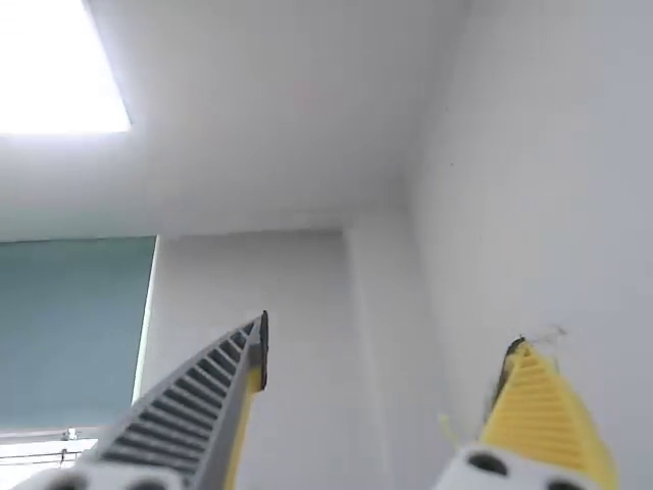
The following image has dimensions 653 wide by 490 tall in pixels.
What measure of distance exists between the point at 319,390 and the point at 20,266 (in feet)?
4.714

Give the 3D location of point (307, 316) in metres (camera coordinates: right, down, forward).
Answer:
(-0.022, 0.257, 1.526)

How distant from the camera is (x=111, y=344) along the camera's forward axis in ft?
5.989

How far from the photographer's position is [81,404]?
1708mm

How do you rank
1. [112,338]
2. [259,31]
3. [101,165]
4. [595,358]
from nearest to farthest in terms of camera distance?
[595,358], [259,31], [101,165], [112,338]

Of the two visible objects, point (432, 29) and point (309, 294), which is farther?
point (309, 294)

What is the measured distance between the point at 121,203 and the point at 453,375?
1.182 meters

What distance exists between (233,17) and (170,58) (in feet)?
0.601

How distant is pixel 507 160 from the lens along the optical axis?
991 millimetres

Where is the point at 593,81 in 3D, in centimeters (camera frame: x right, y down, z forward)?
(43.3, -24.5, 72.2)

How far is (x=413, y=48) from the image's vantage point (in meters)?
1.121

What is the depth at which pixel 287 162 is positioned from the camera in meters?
1.439

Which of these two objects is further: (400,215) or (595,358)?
(400,215)

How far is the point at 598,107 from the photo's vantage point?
0.717 meters

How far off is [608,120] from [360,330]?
3.166 feet

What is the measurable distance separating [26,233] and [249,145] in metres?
0.910

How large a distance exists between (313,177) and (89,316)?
3.629 feet

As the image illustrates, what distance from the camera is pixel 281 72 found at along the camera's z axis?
1143 millimetres

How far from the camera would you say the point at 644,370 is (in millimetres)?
659

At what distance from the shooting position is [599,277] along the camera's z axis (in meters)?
0.739

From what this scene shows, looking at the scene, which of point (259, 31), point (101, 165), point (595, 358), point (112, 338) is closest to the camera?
point (595, 358)

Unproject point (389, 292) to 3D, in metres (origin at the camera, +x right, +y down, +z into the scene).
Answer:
(0.248, 0.176, 1.529)

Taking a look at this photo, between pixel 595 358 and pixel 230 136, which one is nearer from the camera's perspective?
pixel 595 358
